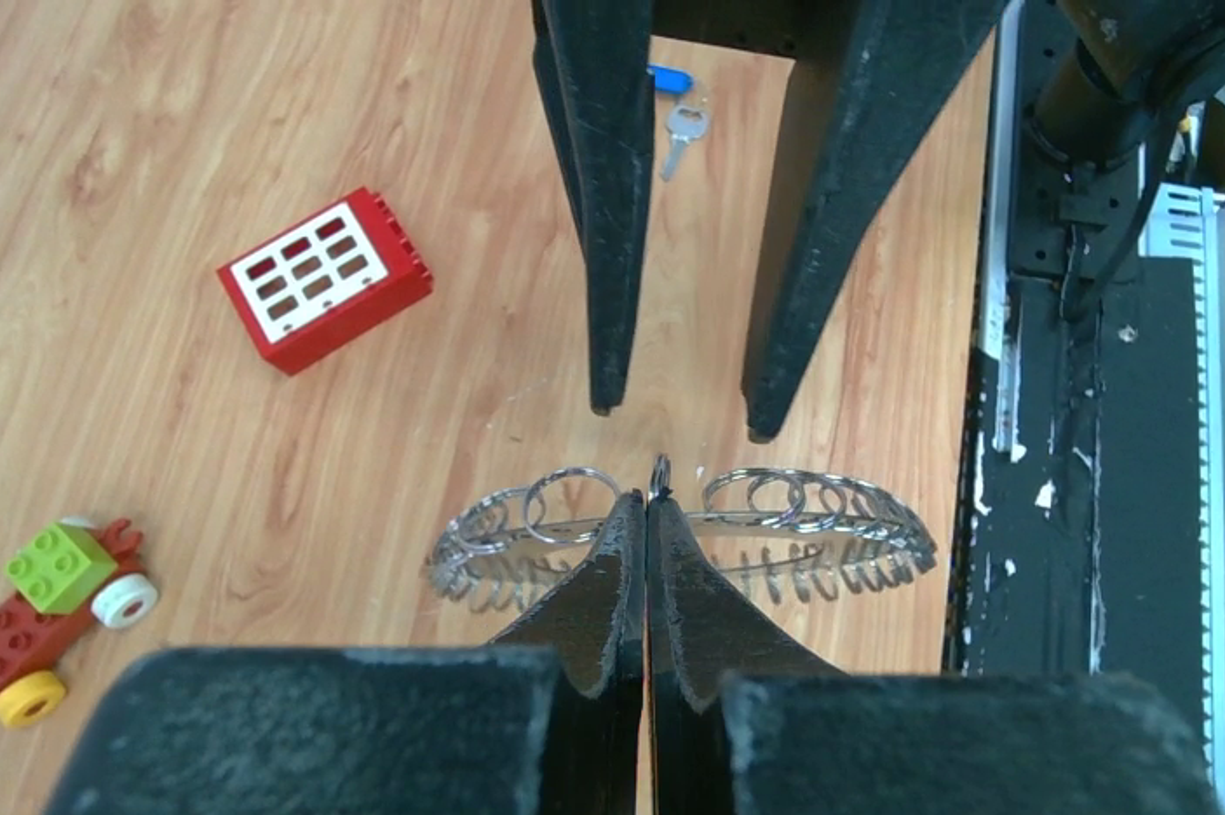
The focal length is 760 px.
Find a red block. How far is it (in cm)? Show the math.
Location: (335, 274)
Endpoints: (246, 327), (404, 235)
Size in pixels = √((404 - 246)² + (327 - 235)²) = 183 px
Real size ≈ 9.8 cm
Distance from the camera = focal length · real size / size in pixels = 760 · 9.8 / 183 = 40.7 cm
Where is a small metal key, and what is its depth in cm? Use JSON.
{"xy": [685, 121], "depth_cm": 46.6}
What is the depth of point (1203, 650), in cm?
37.4
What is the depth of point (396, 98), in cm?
48.0
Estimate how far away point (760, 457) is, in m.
0.410
